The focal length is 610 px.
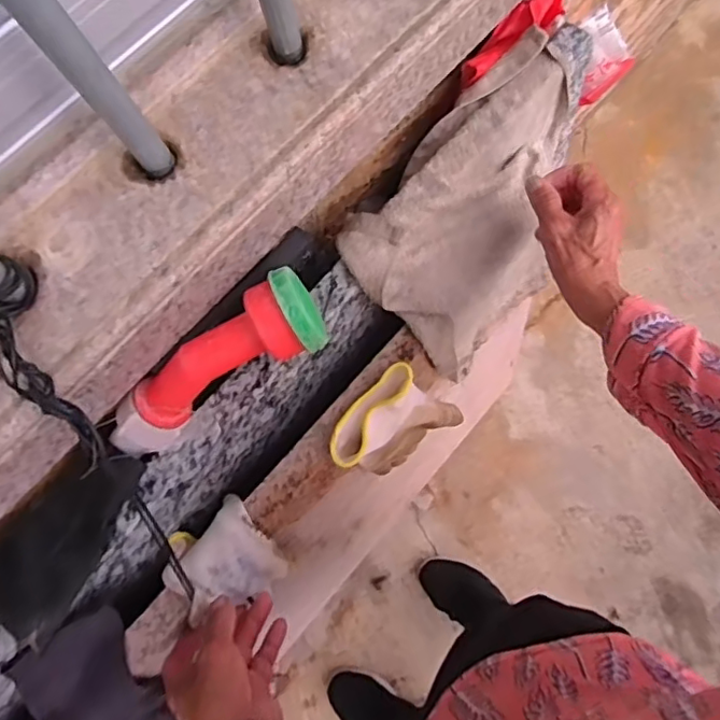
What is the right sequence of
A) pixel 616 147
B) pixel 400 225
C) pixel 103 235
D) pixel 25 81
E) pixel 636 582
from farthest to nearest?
pixel 616 147 > pixel 636 582 > pixel 400 225 > pixel 103 235 > pixel 25 81

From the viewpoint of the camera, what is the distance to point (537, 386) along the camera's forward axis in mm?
1194

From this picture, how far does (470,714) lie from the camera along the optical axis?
0.413m

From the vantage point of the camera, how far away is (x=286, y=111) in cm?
39.1

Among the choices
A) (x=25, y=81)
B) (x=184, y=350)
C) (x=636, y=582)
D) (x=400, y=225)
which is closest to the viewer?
(x=25, y=81)

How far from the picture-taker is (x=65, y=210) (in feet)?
1.288

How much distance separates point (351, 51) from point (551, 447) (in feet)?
3.106

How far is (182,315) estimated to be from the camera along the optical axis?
42.0 cm

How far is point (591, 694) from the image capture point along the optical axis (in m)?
0.389

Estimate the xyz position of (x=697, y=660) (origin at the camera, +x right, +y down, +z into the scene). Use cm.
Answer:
(58.9, 50.7, 109.7)

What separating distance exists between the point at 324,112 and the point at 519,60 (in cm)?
22.6

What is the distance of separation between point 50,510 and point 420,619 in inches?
32.86

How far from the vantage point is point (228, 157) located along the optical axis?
38.9 cm

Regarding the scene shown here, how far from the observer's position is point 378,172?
570 millimetres

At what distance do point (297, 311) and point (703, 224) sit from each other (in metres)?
1.193

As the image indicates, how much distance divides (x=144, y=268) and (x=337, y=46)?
0.196m

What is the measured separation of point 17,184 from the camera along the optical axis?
37.5cm

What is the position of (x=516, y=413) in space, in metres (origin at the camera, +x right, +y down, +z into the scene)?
(0.309, 0.094, 1.197)

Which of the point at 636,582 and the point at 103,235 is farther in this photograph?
the point at 636,582

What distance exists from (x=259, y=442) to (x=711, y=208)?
117.2 cm

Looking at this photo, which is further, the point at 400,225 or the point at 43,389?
the point at 400,225

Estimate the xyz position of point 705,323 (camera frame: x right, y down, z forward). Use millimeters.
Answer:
(728, -85, 1231)
